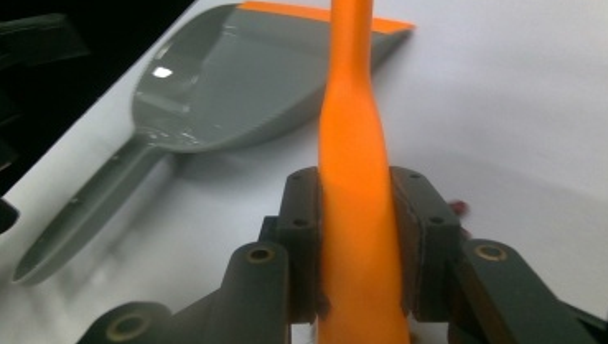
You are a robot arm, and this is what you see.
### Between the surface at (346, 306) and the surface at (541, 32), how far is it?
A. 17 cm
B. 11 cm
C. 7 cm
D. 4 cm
A

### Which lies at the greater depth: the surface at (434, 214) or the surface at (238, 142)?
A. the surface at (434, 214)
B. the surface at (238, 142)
B

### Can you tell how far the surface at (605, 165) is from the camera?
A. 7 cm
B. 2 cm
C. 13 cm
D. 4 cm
C

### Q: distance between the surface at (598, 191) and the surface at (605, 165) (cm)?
1 cm

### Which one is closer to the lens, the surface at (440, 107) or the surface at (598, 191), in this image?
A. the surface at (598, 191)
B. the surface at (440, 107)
A

